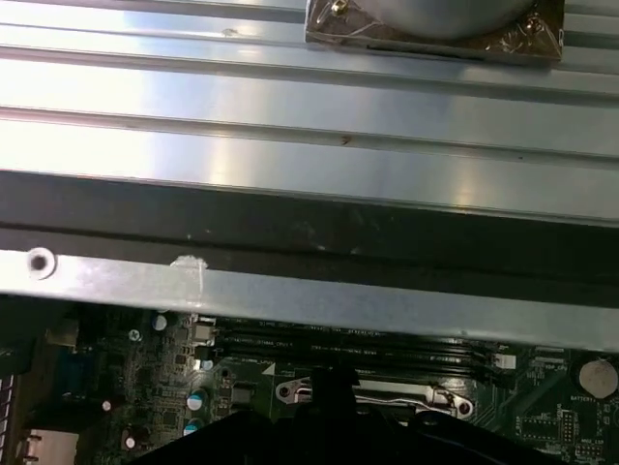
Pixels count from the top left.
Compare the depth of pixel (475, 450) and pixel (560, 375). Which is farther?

Pixel (560, 375)

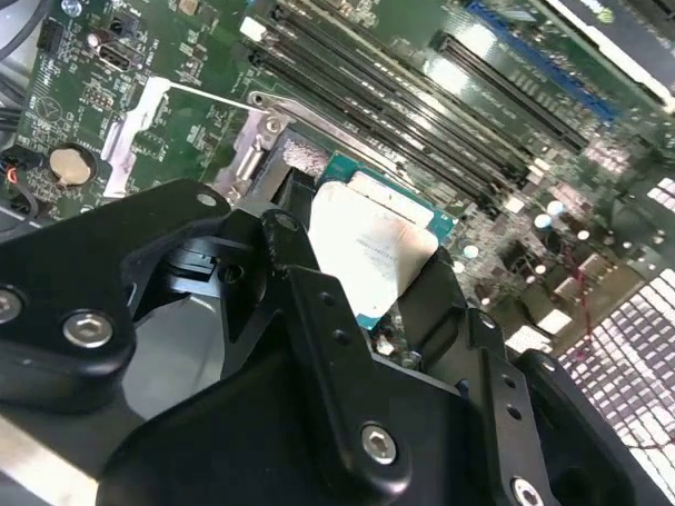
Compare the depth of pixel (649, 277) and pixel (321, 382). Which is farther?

Pixel (649, 277)

